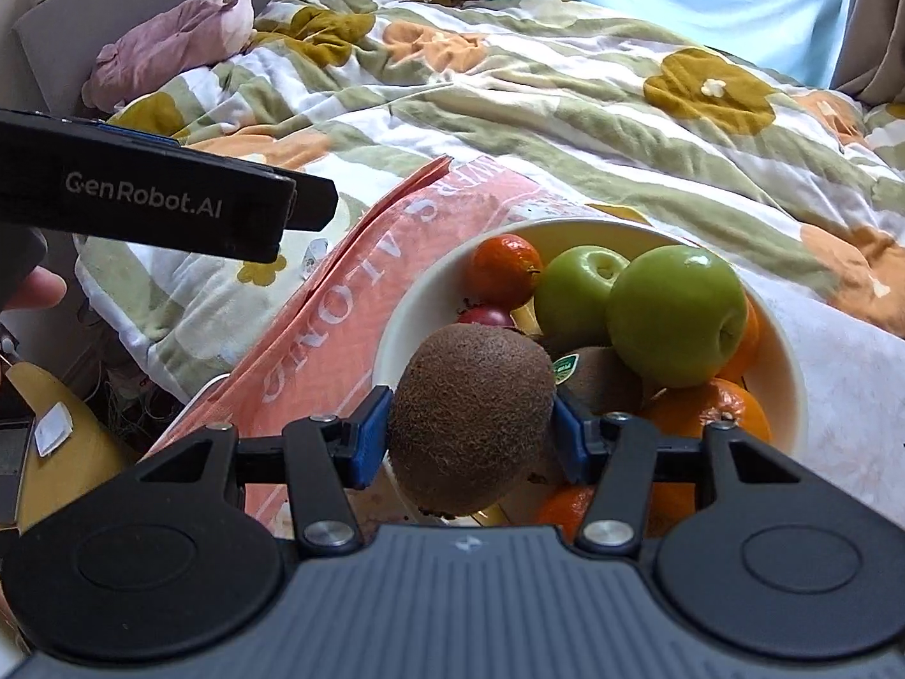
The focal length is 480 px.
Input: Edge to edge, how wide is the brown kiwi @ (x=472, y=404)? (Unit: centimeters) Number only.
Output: 4.0
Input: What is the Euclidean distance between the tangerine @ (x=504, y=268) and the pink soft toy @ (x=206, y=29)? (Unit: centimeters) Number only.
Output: 89.9
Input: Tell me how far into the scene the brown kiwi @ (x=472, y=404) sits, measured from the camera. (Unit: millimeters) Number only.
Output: 113
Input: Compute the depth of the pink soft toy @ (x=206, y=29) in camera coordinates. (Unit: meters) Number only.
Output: 0.752
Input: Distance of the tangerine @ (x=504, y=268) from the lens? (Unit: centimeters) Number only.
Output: 23.4
